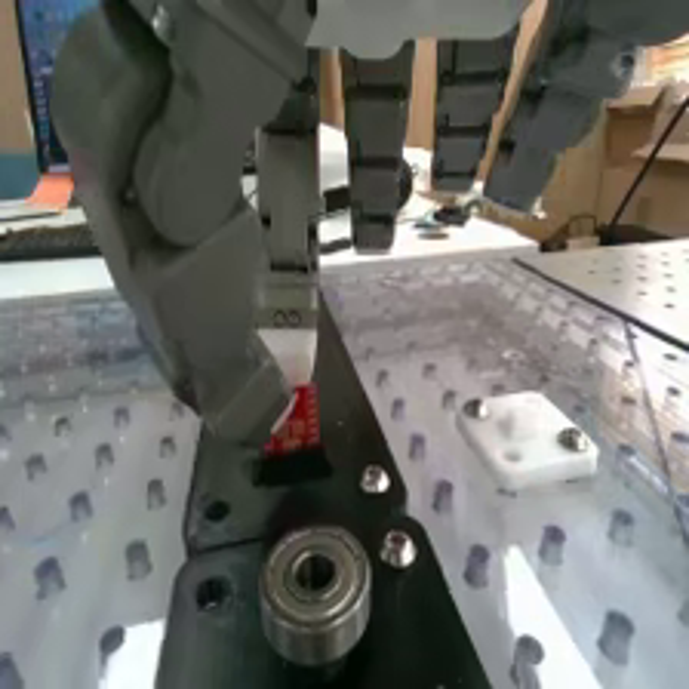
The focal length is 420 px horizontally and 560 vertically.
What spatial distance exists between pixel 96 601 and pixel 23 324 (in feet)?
0.787

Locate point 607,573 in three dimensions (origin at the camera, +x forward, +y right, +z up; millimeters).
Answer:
(117, 72, -49)

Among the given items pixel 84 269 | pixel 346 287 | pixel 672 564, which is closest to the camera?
pixel 672 564

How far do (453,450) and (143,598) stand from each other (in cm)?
11.1

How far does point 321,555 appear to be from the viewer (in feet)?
0.307

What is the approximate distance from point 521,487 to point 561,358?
3.96 inches

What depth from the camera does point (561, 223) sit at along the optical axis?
2.930 meters

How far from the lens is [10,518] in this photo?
5.59 inches

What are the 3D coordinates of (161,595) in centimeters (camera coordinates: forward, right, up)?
(11.7, -5.2, -5.3)

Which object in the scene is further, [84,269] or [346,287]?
[84,269]

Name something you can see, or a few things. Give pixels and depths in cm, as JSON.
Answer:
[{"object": "black plate", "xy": [327, 499], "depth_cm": 13.1}]

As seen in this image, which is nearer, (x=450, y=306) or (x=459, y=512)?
(x=459, y=512)

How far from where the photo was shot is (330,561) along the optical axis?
92 mm

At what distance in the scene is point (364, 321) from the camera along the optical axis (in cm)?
27.5

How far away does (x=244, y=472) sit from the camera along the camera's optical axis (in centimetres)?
14.2

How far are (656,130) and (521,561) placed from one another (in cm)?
317.3

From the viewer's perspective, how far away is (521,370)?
0.214 m

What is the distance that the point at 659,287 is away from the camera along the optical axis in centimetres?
31.2
